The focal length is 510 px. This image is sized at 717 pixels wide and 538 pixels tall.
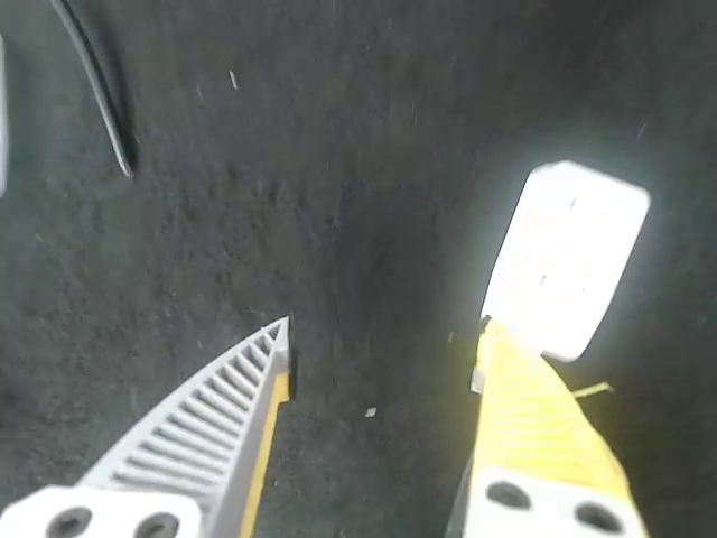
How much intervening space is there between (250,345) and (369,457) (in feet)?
0.241

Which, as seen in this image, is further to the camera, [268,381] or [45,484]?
[45,484]

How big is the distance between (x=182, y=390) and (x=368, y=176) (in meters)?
0.088

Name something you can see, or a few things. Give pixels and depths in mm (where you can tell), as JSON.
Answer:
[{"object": "black cable", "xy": [94, 90]}, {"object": "white outlet socket", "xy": [565, 257], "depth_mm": 141}]

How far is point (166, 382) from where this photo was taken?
15.8 cm

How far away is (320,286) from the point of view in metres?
0.158

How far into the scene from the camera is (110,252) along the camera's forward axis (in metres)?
0.155

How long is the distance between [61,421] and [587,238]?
0.164m

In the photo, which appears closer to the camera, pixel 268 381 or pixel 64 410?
pixel 268 381

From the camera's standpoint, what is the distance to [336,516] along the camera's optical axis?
16.1 cm

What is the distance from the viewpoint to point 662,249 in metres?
0.160

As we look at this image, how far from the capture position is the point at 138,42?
5.96 inches

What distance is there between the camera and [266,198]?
0.156 m

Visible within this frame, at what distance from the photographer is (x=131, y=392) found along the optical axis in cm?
15.7

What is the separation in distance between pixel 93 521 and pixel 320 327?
9.7cm

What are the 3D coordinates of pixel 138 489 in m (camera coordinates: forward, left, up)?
(0.074, 0.030, -0.033)

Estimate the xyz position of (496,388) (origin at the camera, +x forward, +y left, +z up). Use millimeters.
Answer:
(98, -29, -24)
